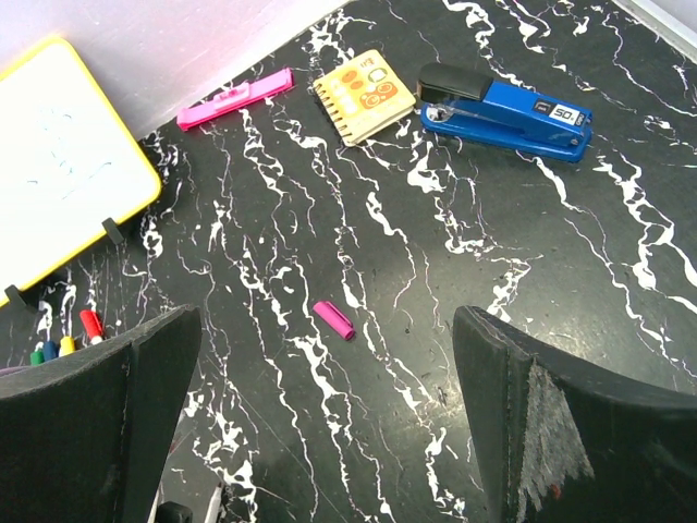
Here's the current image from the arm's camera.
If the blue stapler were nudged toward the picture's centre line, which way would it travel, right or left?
Left.
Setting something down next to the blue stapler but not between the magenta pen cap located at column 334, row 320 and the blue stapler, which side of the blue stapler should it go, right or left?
Right.
